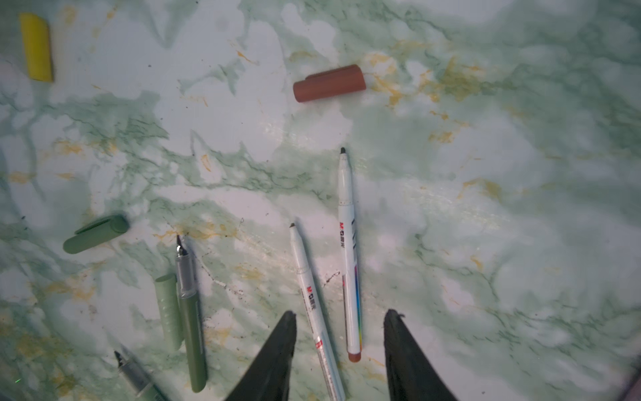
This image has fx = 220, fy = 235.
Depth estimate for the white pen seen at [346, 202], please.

138 mm

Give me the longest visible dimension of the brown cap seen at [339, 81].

41 mm

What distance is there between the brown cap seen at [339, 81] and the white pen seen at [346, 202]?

66 mm

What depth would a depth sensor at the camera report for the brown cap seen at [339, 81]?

126 mm

